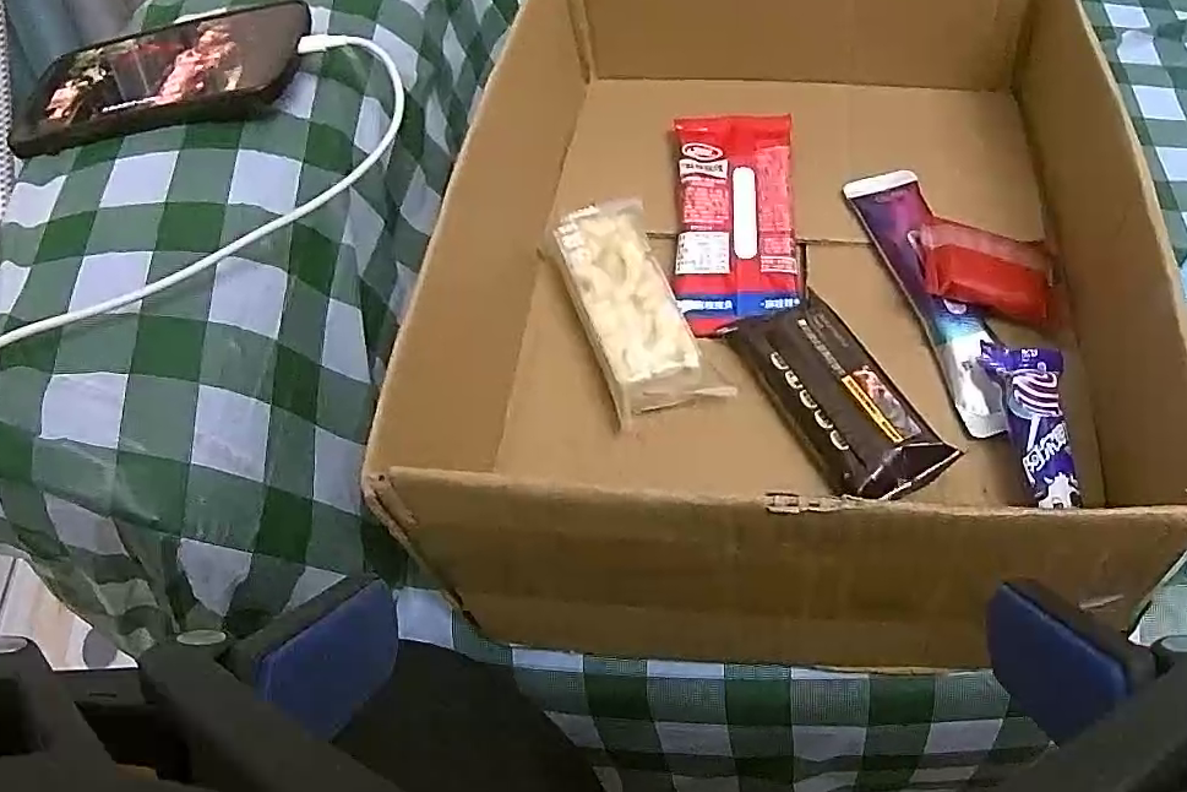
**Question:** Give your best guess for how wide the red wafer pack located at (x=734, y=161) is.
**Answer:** 2.2 inches.

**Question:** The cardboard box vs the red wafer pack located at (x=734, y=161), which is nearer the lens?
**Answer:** The cardboard box.

